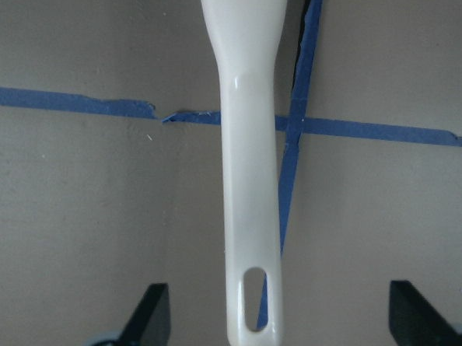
**Question:** My camera shows the brush handle located at <244, 4>; should I move up or down in this frame to point straight at it? Return JSON.
**Answer:** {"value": "up"}

**Question:** What side-to-side motion aligns the claw with the brush handle located at <244, 4> (cm)? Return JSON. Use signs: + is right.
**Answer:** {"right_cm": -1.4}

**Question:** distance camera the brush handle located at <244, 4>
(in cm) Return JSON.
**Answer:** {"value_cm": 14.2}

